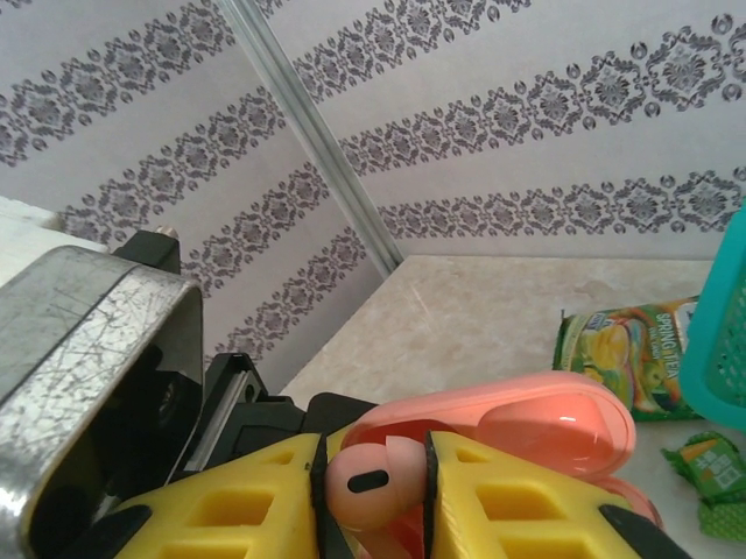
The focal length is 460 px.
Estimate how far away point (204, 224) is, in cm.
66.8
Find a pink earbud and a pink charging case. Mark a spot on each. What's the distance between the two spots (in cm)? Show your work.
Pink earbud: at (373, 483), depth ~ 8.2 cm
Pink charging case: at (513, 425), depth ~ 8.9 cm
Offset across the image ~ 2.8 cm
Depth offset = 8.9 - 8.2 = 0.7 cm
Total distance = sqrt(offset across the image**2 + depth offset**2) = sqrt(2.8**2 + 0.7**2) = 2.9 cm
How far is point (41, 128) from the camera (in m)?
0.54
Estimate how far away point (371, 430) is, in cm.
9.7
